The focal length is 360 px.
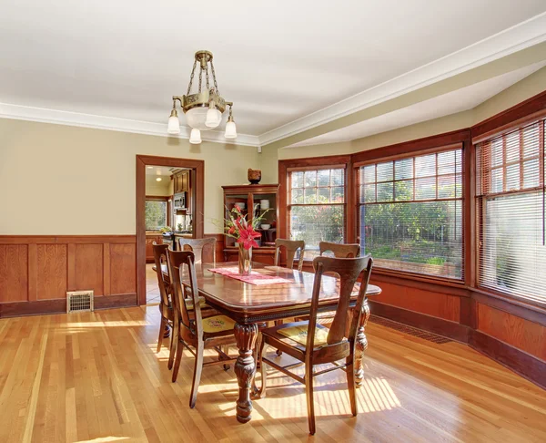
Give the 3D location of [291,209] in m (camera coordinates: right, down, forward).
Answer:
(0.29, -0.19, 5.59)

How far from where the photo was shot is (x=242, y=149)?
19.8 feet

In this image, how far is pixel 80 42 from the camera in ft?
9.43

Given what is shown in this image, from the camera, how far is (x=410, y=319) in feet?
13.8

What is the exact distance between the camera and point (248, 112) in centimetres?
473

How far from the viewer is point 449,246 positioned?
3938 mm

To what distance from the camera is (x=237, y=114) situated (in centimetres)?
481

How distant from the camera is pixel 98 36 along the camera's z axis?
2787 millimetres

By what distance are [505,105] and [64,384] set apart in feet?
13.8

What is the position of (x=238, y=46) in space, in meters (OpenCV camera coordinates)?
(-0.28, -1.41, 2.95)

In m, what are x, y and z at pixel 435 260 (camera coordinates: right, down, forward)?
(1.81, 0.43, 4.05)

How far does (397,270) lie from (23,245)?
4.71 meters

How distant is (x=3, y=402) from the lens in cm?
240

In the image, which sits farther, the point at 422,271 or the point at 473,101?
the point at 422,271

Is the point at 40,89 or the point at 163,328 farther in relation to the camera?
the point at 40,89

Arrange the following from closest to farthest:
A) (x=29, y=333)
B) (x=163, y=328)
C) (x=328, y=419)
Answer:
(x=328, y=419) < (x=163, y=328) < (x=29, y=333)

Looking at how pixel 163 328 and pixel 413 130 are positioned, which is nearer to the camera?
pixel 163 328

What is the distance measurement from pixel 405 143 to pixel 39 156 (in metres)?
4.61

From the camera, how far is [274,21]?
102 inches

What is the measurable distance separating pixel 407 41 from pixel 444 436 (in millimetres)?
2734

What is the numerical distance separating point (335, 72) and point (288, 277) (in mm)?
1976

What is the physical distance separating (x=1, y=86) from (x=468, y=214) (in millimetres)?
5049

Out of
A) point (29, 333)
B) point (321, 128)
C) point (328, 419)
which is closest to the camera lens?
point (328, 419)
